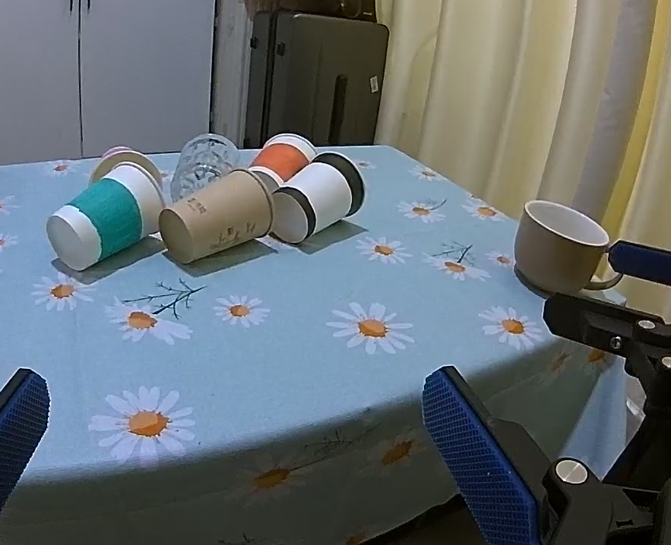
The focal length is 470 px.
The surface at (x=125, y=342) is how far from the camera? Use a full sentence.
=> Measured from the camera, the surface at (x=125, y=342) is 29.7 centimeters away.
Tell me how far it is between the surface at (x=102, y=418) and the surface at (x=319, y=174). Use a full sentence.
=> The estimated distance from the surface at (x=319, y=174) to the surface at (x=102, y=418) is 31.0 centimeters.
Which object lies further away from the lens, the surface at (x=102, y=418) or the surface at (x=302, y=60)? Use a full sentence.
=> For the surface at (x=102, y=418) versus the surface at (x=302, y=60), the deeper object is the surface at (x=302, y=60).
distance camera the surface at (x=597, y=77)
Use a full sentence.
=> The surface at (x=597, y=77) lies at roughly 82.0 centimeters from the camera.
